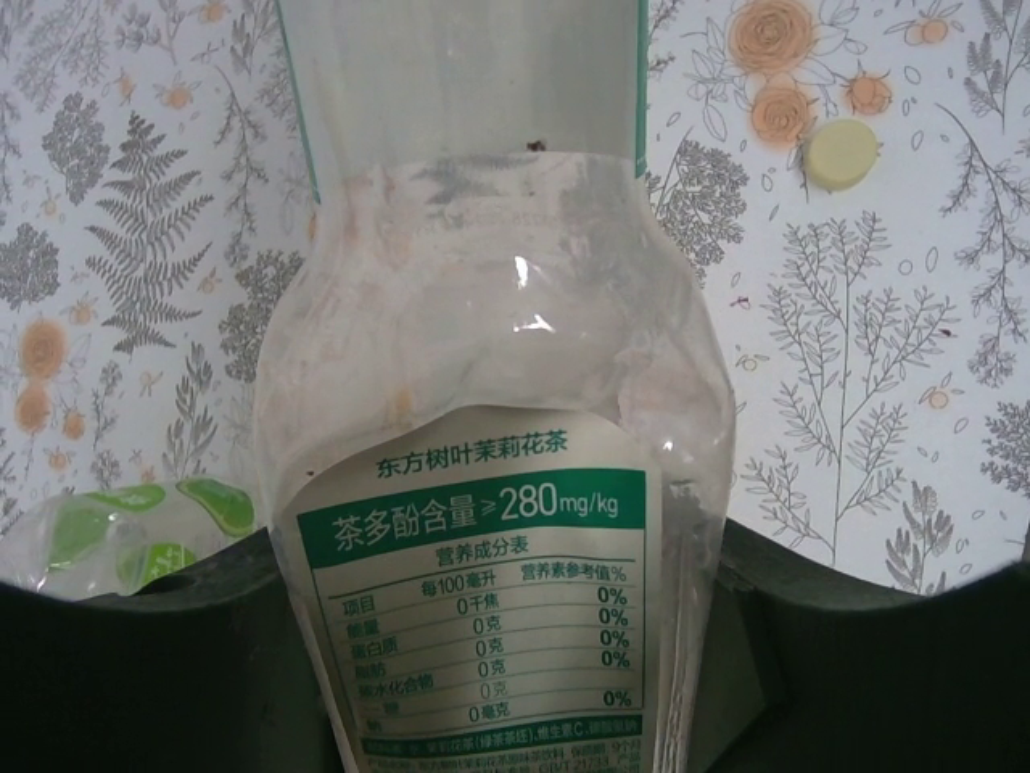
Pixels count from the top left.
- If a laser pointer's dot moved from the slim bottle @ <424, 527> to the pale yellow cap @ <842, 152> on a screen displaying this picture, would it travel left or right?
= right
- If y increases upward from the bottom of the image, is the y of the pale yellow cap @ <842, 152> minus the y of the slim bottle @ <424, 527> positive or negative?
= positive
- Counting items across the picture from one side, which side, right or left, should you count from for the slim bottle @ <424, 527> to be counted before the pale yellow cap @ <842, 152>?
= left
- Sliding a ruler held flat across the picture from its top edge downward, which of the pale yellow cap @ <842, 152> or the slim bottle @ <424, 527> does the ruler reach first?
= the pale yellow cap
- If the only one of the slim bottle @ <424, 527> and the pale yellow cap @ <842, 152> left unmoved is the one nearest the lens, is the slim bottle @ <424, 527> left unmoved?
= yes
